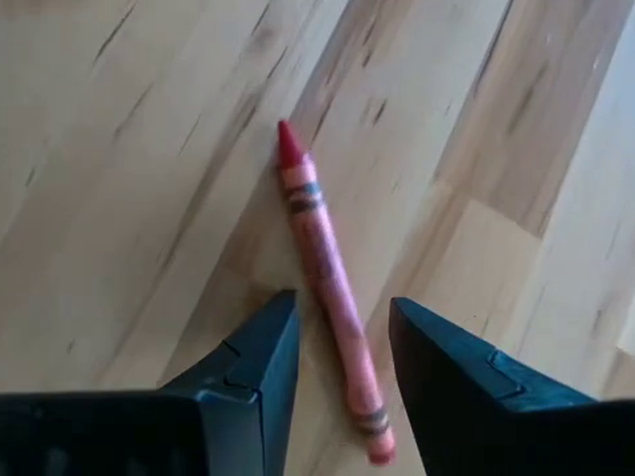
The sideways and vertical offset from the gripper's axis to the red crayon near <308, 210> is 11 millimetres left and 26 millimetres up.
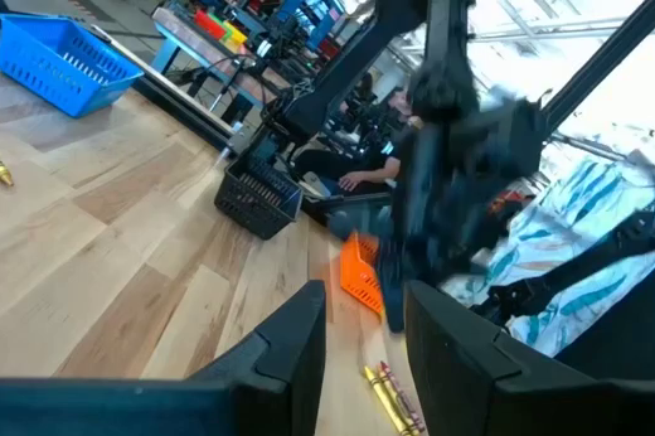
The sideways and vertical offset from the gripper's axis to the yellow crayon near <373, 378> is 35 millimetres right and 265 millimetres down.
